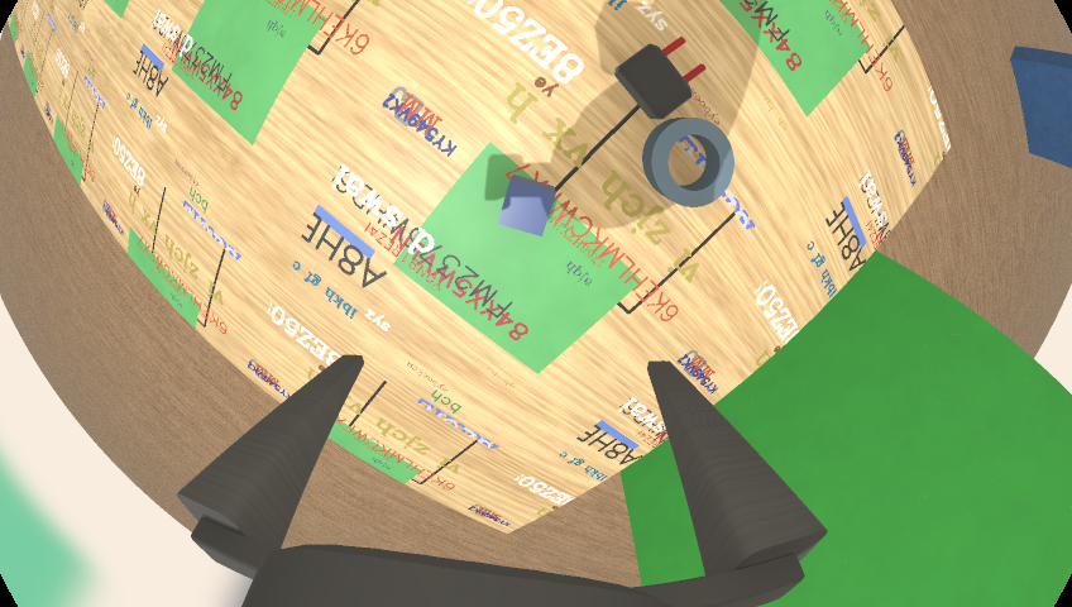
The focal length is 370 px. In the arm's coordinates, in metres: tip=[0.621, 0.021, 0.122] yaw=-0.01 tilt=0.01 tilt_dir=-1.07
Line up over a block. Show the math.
Block: at (527, 205)
Where the gripper would land: (519, 235)
Gap right in the picture ≈ 0.006 m
Gap up in the picture ≈ 0.023 m
Picture right, in the arm's axes = (cos(yaw), sin(yaw)) = (cos(-0.01), sin(-0.01)) = (1.000, -0.010)
Picture up, in the arm's axes = (-sin(yaw), cos(yaw)) = (0.010, 1.000)
Move = gap right × picture right + gap up × picture up = 0.006 × (1.000, -0.010) + 0.023 × (0.010, 1.000) = (0.006, 0.023) m
Goal = tip + move = (0.621, 0.021) + (0.006, 0.023) = (0.627, 0.044) m
Length of the move = √(0.006² + 0.023²) = 0.024 m
Lined up before the move (within 0.02 m)? 0.024 ≥ 0.02, so no
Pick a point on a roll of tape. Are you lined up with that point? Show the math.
Roll of tape: at (713, 166)
Where the gripper would land: (519, 235)
Gap right in the picture ≈ 0.114 m
Gap up in the picture ≈ 0.049 m
Picture right, in the arm's axes = (cos(yaw), sin(yaw)) = (cos(-0.01), sin(-0.01)) = (1.000, -0.010)
Picture up, in the arm's axes = (-sin(yaw), cos(yaw)) = (0.010, 1.000)
Move = gap right × picture right + gap up × picture up = 0.114 × (1.000, -0.010) + 0.049 × (0.010, 1.000) = (0.114, 0.048) m
Goal = tip + move = (0.621, 0.021) + (0.114, 0.048) = (0.735, 0.069) m
Length of the move = √(0.114² + 0.048²) = 0.124 m
Lined up (within 0.02 m)? 0.124 ≥ 0.02, so no
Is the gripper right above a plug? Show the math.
Plug: at (656, 80)
Where the gripper would land: (519, 235)
Gap right in the picture ≈ 0.072 m
Gap up in the picture ≈ 0.094 m
Picture right, in the arm's axes = (cos(yaw), sin(yaw)) = (cos(-0.01), sin(-0.01)) = (1.000, -0.010)
Picture up, in the arm's axes = (-sin(yaw), cos(yaw)) = (0.010, 1.000)
Move = gap right × picture right + gap up × picture up = 0.072 × (1.000, -0.010) + 0.094 × (0.010, 1.000) = (0.073, 0.093) m
Goal = tip + move = (0.621, 0.021) + (0.073, 0.093) = (0.694, 0.114) m
Length of the move = √(0.073² + 0.093²) = 0.118 m
Lined up (within 0.02 m)? 0.118 ≥ 0.02, so no
